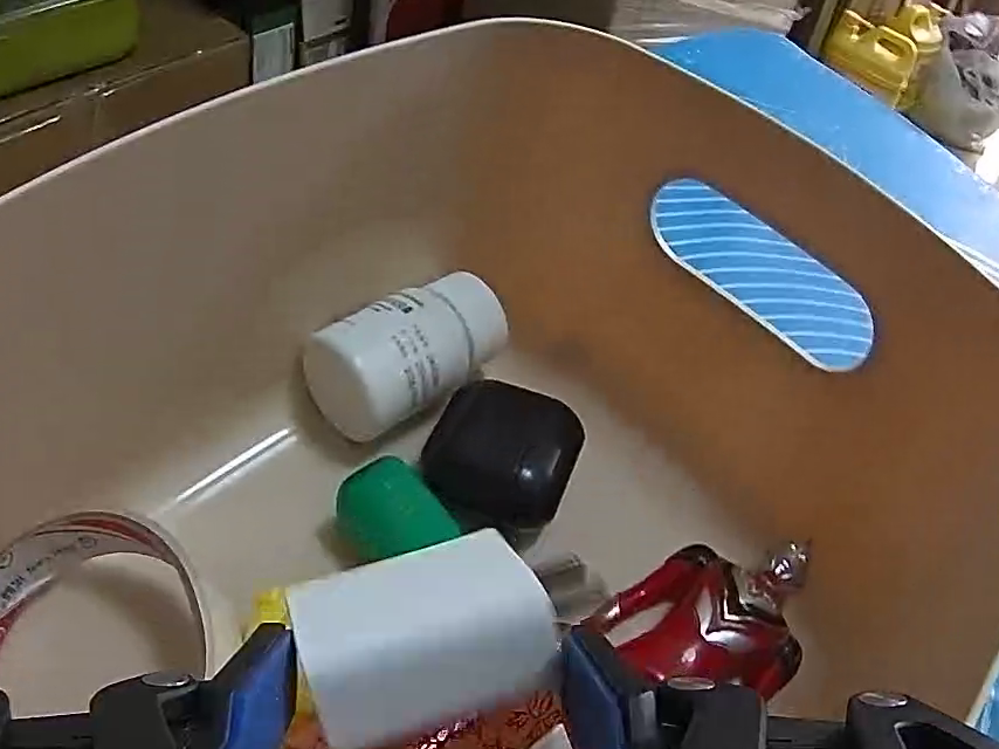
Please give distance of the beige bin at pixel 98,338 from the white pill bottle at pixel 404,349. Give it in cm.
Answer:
Just about 9.5cm.
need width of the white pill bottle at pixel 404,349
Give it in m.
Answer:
The white pill bottle at pixel 404,349: about 0.037m.
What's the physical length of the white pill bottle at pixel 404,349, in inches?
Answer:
About 2.7in.
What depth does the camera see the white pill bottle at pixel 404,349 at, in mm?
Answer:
It's 268mm away.
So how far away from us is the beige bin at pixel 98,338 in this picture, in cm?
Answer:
Its depth is about 21.3cm.
